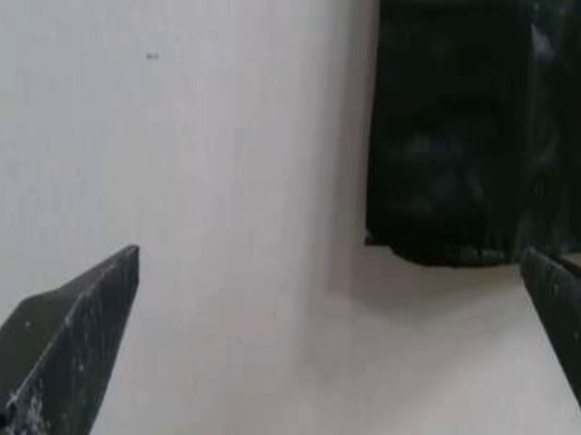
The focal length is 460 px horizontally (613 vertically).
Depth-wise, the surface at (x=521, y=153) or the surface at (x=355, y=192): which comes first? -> surface at (x=521, y=153)
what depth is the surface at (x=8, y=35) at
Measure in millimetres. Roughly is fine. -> 303
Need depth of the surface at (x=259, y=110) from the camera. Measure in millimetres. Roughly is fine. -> 324
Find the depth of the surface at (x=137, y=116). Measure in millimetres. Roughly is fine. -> 320
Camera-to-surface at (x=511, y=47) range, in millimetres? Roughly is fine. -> 283
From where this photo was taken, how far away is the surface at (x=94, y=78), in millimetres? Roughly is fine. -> 313
